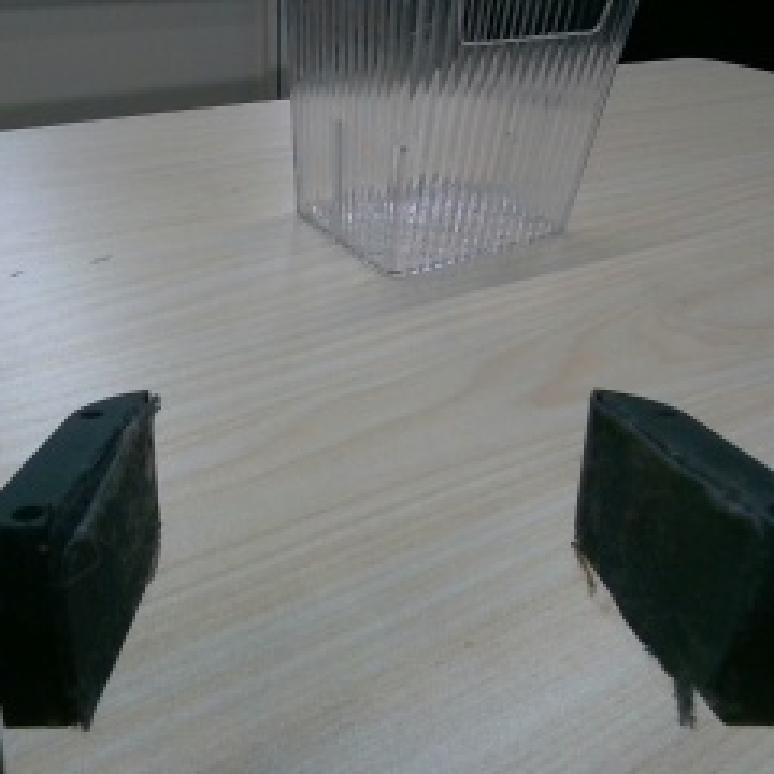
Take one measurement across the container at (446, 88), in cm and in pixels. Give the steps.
Actual size: about 12.1 cm
Opposite edges: (295, 137), (591, 137)
Size in pixels = 591 - 295 = 296 px
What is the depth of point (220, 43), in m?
1.55
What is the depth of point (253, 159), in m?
0.38
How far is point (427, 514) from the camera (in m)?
0.17
